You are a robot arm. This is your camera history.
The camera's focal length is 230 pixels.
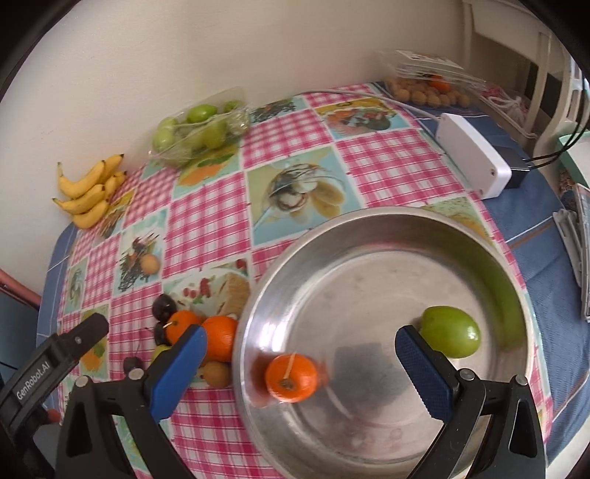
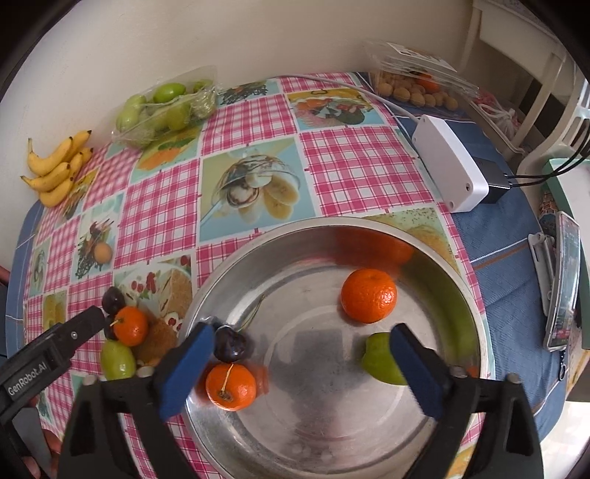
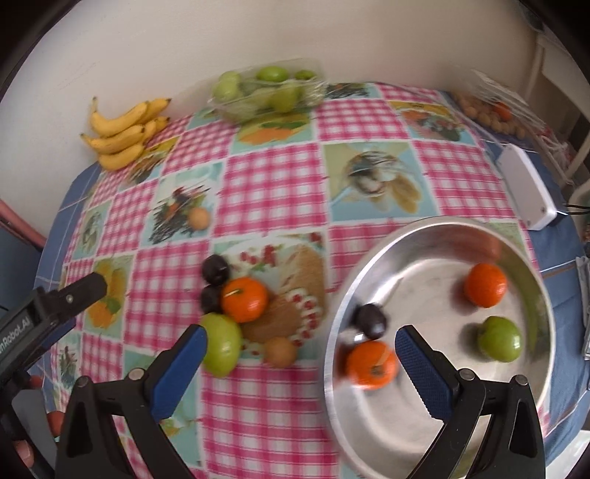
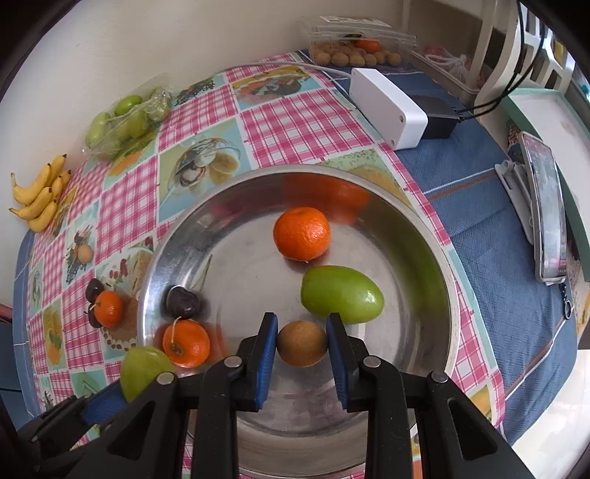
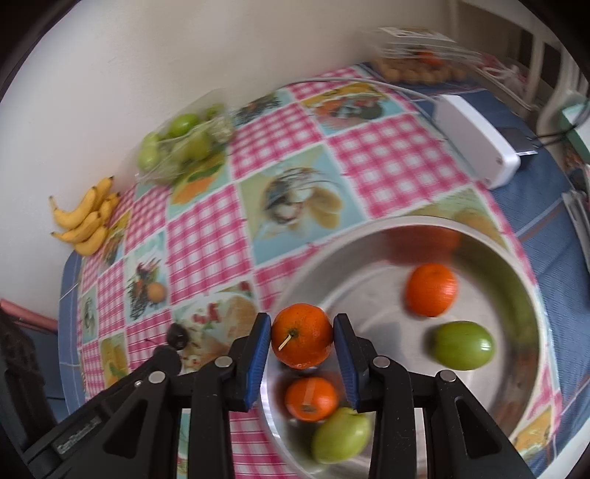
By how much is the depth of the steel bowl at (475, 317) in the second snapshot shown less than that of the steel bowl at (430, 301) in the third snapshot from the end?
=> 4.2 centimetres.
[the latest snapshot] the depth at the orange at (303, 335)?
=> Approximately 11.8 centimetres.
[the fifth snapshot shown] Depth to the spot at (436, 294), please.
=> Approximately 13.3 centimetres.
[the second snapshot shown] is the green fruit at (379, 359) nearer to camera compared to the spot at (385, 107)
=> Yes.
